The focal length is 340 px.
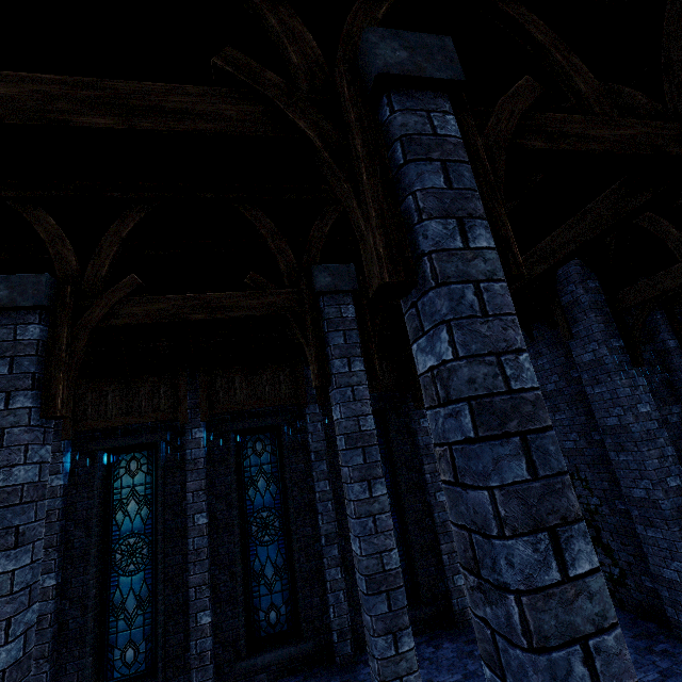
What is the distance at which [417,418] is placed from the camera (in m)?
9.66

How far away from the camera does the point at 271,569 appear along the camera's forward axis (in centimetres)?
829

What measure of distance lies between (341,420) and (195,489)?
5.49m

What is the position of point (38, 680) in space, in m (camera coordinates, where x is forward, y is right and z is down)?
(6.57, -5.82, 6.54)

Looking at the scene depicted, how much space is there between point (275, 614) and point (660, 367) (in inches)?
427

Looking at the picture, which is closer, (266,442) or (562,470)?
(562,470)

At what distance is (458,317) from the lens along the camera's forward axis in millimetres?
1782

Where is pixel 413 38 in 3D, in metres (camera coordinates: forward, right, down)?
(2.29, 0.49, -2.03)

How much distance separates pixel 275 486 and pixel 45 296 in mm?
6666

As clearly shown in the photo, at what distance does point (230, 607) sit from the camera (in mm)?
7715

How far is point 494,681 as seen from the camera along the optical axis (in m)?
1.58

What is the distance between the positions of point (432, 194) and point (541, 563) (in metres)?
1.91

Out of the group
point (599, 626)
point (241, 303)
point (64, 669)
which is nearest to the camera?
point (599, 626)

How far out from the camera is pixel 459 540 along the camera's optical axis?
177 cm

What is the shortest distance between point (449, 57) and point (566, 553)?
2.97 m

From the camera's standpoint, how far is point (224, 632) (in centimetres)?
755

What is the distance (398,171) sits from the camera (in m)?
2.11

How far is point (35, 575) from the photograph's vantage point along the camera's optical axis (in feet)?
12.0

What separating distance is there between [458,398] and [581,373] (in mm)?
8360

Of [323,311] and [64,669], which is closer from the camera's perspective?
[323,311]

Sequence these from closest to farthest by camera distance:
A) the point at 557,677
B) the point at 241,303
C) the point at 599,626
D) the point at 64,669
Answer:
the point at 557,677, the point at 599,626, the point at 241,303, the point at 64,669

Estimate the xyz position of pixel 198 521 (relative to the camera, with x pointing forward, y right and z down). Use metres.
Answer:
(7.88, -3.29, 4.17)
